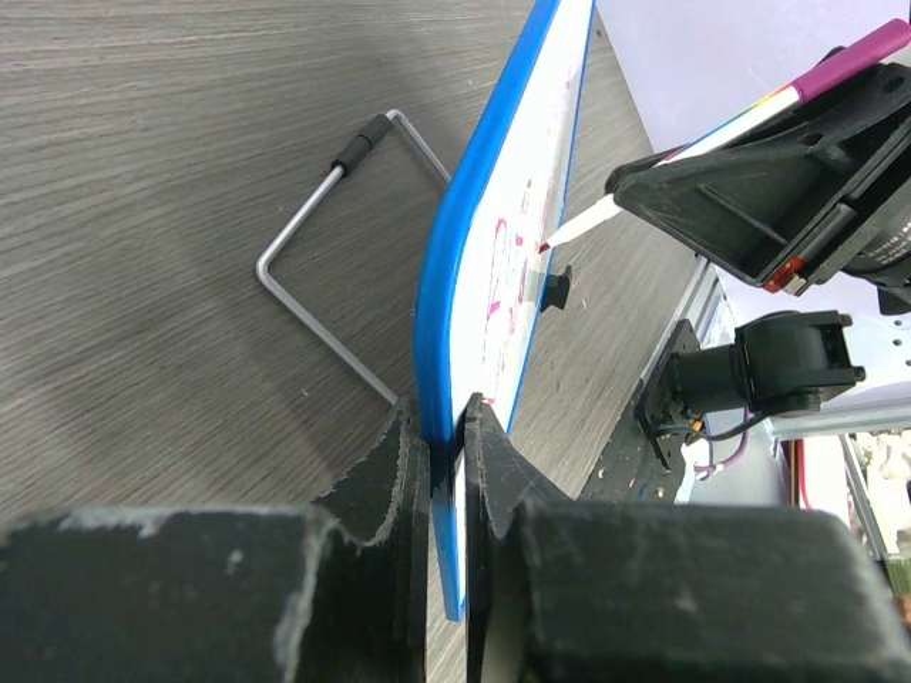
Query: How far must the end effector move forward until its tips are level with the marker at (x=880, y=43)? Tell me briefly.
Result: 15.7cm along the approach axis.
Query: Determine if the marker at (x=880, y=43) is positioned left of the end effector. (yes/no)
Result: no
